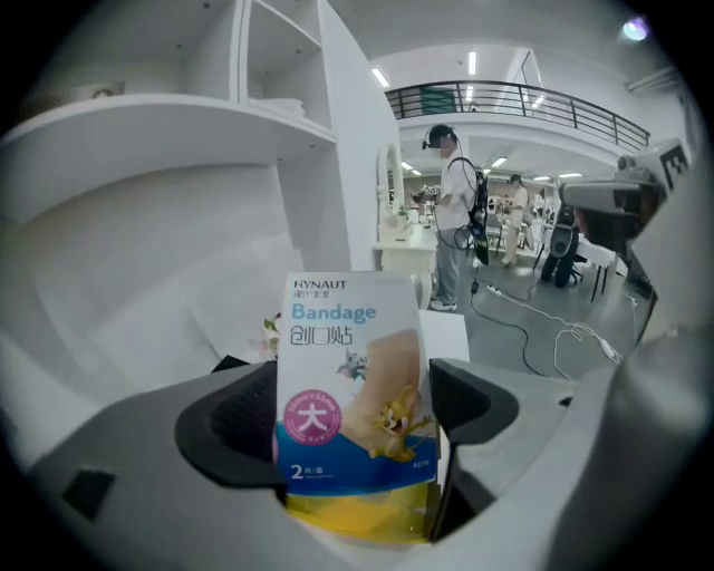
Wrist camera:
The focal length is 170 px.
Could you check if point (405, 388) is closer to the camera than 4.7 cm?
No.

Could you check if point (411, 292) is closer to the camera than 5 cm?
No.

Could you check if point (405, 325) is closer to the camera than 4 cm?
No.

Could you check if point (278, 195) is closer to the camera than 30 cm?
No.

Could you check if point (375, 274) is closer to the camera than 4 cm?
No.

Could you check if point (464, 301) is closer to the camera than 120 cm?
No.

